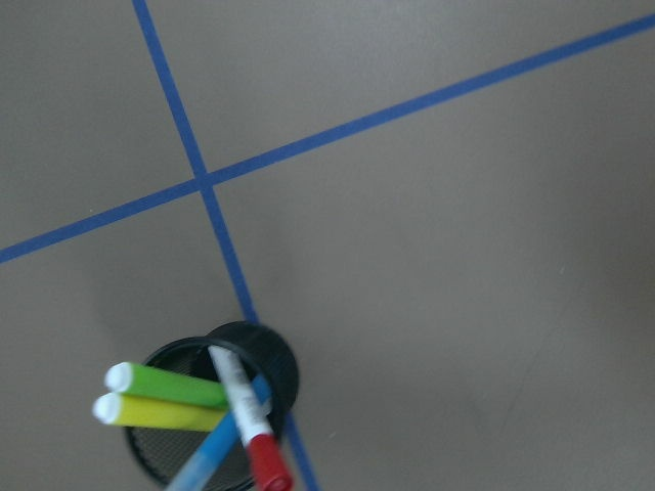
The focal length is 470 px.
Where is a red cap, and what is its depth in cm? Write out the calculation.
Position in the image: (269, 470)
Endpoints: (252, 472), (282, 458)
Size in the image = sqrt((282 - 252)^2 + (472 - 458)^2) = 33 px
Real size: about 1.5 cm
Distance from the camera = focal length * real size / size in the image = 470 * 1.5 / 33 = 21.4 cm
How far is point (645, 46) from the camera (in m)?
0.342
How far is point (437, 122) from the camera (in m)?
0.350
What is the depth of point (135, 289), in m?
0.360
